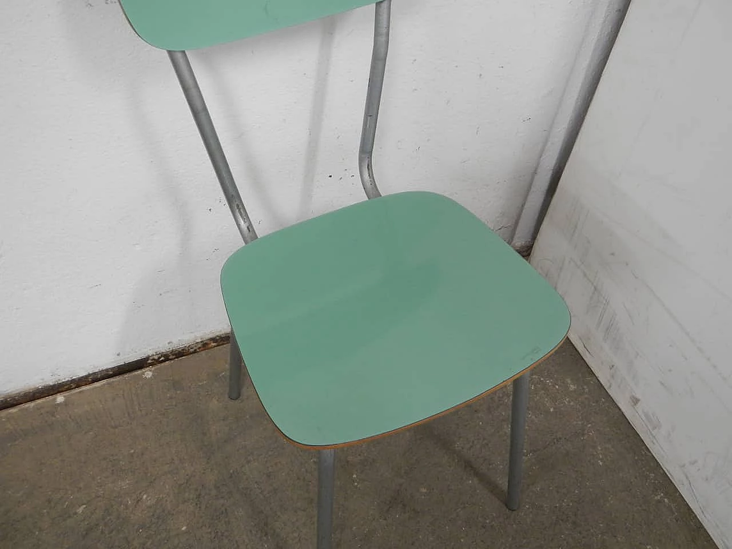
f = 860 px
How long is the green laminate surface at 385,315?
A: 29.0 inches
B: 14.3 inches
C: 58.7 inches
B
